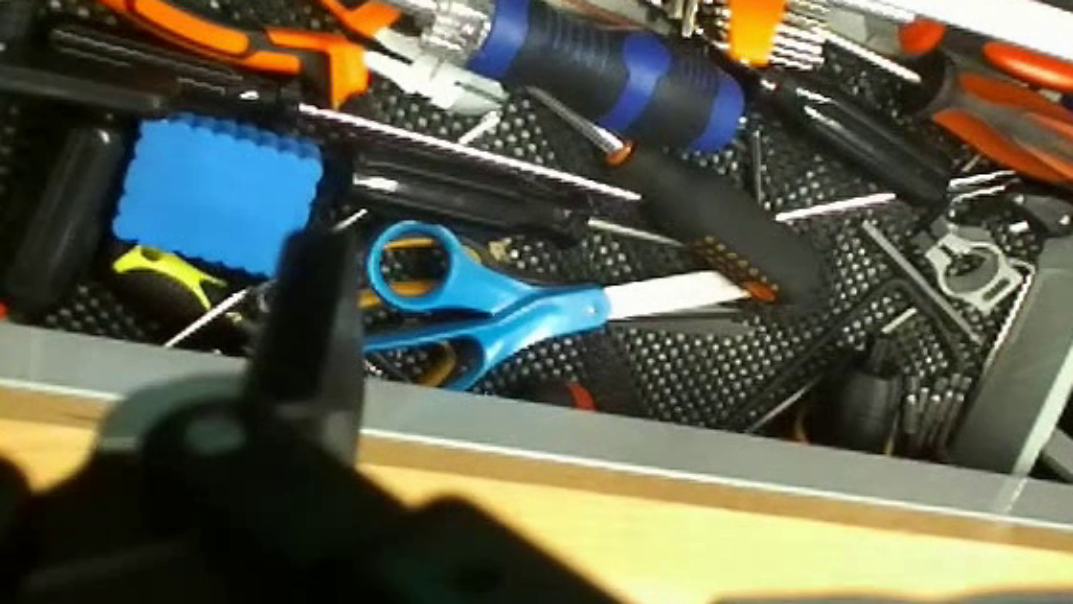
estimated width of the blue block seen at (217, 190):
57 mm
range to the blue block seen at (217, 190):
438 mm
